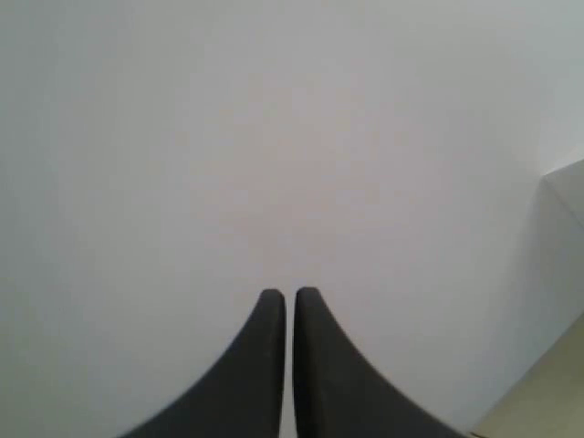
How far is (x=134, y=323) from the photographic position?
27.0cm

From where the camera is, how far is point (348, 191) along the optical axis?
0.295 m

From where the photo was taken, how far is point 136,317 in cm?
27.1

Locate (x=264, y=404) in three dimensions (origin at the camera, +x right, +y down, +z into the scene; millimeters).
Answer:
(-4, 31, 67)

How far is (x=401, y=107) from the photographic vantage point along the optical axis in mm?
310

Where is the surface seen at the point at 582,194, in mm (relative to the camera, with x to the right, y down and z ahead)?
(194, -1, 302)

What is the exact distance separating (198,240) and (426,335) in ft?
0.508

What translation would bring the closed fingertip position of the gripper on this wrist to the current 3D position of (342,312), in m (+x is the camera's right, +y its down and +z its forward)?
(0.033, 0.039, 0.158)

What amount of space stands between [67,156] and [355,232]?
0.193 m

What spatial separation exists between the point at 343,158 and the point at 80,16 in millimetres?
208

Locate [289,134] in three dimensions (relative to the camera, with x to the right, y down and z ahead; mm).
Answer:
(-1, -42, 301)

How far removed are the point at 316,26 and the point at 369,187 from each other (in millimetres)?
122

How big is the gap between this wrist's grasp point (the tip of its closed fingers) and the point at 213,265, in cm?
16.6

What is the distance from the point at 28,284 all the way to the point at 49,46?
0.160 meters

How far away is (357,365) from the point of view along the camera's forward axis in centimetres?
8.0

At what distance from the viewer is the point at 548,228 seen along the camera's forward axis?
0.305 metres

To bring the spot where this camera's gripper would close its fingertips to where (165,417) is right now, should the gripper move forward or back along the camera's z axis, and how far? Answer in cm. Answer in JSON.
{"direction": "back", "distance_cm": 5.6}

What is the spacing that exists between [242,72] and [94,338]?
0.193m

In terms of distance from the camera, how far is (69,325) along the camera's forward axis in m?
0.268

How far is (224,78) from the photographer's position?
30.8cm

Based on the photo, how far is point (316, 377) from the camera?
0.076 metres

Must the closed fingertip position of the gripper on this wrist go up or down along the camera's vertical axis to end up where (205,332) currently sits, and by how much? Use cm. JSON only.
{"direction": "down", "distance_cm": 4.9}
